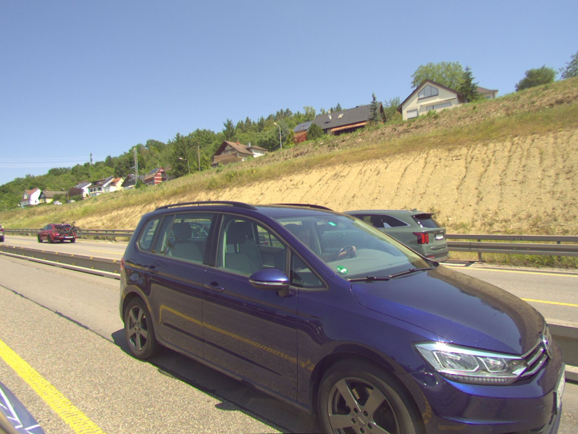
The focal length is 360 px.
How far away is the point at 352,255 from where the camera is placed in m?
3.91

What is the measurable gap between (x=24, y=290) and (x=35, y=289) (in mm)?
212

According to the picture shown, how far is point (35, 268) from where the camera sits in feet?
40.3

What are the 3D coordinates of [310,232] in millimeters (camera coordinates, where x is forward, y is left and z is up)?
(4140, -257, -170)

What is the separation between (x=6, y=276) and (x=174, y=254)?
8409mm

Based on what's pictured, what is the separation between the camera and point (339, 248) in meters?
4.01

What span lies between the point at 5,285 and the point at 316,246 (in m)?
8.59

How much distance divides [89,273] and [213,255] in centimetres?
687

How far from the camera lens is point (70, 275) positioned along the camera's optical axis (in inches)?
408

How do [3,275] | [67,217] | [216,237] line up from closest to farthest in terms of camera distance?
1. [216,237]
2. [3,275]
3. [67,217]

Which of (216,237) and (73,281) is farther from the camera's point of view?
(73,281)

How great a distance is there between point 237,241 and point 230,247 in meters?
0.12

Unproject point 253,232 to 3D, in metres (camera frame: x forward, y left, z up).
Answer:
(4.74, 0.46, -0.20)

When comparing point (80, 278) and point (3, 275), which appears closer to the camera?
point (80, 278)

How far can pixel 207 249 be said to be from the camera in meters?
5.39

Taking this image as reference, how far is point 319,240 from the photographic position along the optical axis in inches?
162

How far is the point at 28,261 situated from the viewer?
1447cm

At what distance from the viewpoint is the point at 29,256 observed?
14.8 metres

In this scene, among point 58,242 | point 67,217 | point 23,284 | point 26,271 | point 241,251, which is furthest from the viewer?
point 67,217

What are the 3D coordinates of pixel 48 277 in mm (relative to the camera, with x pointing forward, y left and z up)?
(10022, 6669, -1628)

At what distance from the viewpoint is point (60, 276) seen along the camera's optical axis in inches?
394

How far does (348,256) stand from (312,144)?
44.2 m
